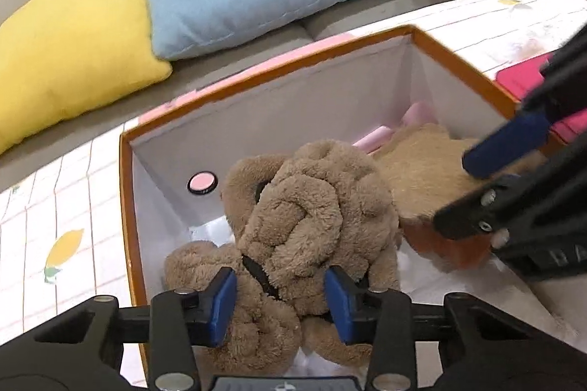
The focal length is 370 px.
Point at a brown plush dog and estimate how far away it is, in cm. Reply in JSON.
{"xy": [312, 210], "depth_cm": 15.8}
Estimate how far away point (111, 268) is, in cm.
29.8
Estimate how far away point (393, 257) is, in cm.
17.9
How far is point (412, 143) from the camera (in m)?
0.24
